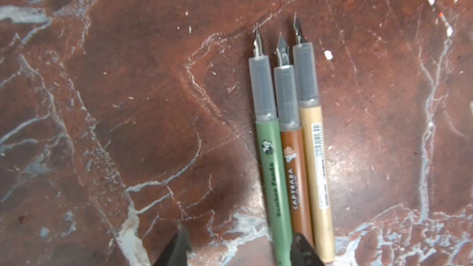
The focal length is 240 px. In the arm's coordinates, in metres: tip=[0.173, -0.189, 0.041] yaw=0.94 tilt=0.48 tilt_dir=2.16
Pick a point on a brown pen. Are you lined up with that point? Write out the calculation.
Brown pen: pixel (284, 73)
Where the gripper would land: (223, 209)
Gap right in the picture ~ 0.030 m
Gap up in the picture ~ 0.068 m
Picture right, in the arm's axes = (cos(yaw), sin(yaw)) = (cos(0.94), sin(0.94)) = (0.590, 0.808)
Picture up, in the arm's axes = (-sin(yaw), cos(yaw)) = (-0.808, 0.590)
Move = gap right * picture right + gap up * picture up = 0.030 * (0.590, 0.808) + 0.068 * (-0.808, 0.590) = (-0.037, 0.064) m
Target = tip + move = (0.173, -0.189) + (-0.037, 0.064) = (0.136, -0.125) m
Length of the move = sqrt((-0.037)**2 + 0.064**2) = 0.074 m
Lined up (within 0.02 m)? 0.074 >= 0.02, so no
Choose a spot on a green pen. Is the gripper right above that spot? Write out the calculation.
Green pen: pixel (260, 68)
Where the gripper would land: (223, 209)
Gap right in the picture ~ 0.017 m
Gap up in the picture ~ 0.070 m
Picture right, in the arm's axes = (cos(yaw), sin(yaw)) = (cos(0.94), sin(0.94)) = (0.590, 0.808)
Picture up, in the arm's axes = (-sin(yaw), cos(yaw)) = (-0.808, 0.590)
Move = gap right * picture right + gap up * picture up = 0.017 * (0.590, 0.808) + 0.070 * (-0.808, 0.590) = (-0.047, 0.055) m
Target = tip + move = (0.173, -0.189) + (-0.047, 0.055) = (0.126, -0.134) m
Length of the move = sqrt((-0.047)**2 + 0.055**2) = 0.072 m
Lined up (within 0.02 m)? 0.072 >= 0.02, so no
